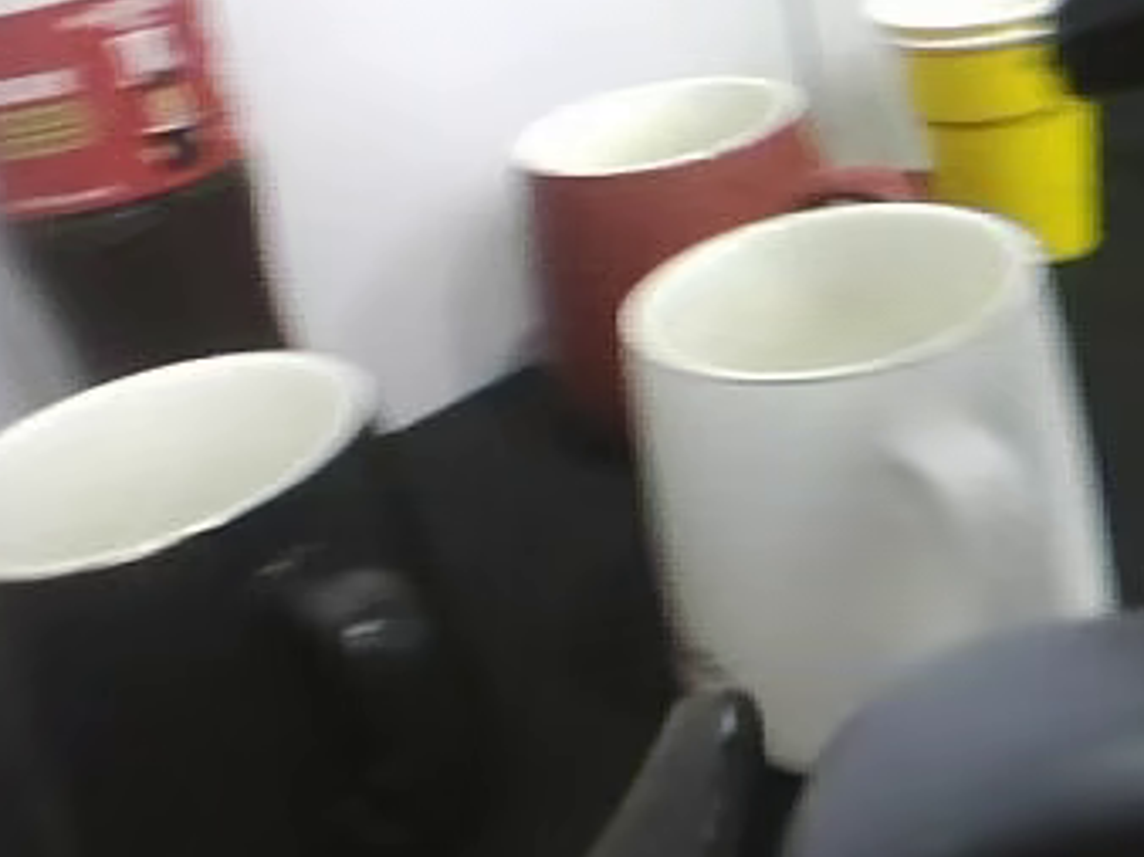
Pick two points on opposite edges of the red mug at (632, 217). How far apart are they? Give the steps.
Real size ≈ 9.3 cm
Edge pixels: (538, 319), (762, 78)
Apparent size = √((762 - 538)² + (319 - 78)²) = 329 px
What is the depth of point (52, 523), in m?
0.320
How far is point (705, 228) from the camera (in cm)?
42.9
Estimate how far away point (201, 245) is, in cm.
38.2
